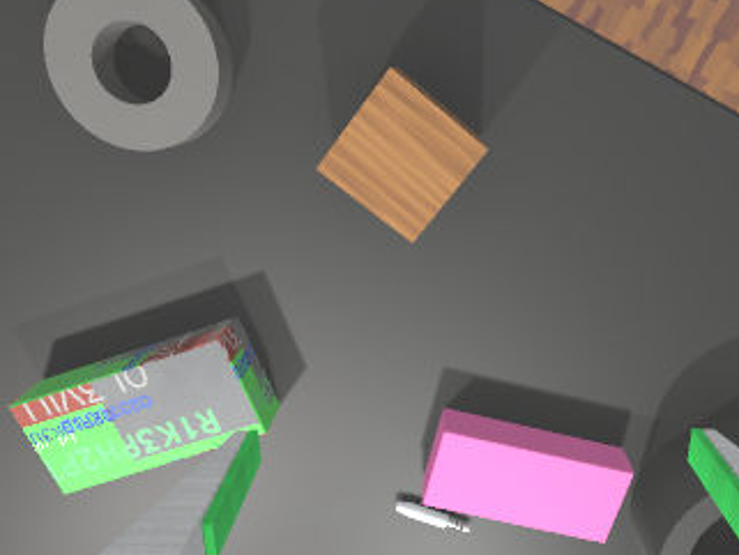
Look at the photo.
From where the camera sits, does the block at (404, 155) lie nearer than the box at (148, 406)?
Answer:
Yes
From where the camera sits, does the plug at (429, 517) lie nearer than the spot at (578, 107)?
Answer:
No
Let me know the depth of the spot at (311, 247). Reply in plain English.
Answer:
Close to 31.2 centimeters.
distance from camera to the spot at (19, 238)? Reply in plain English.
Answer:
The depth is 32.5 centimeters.
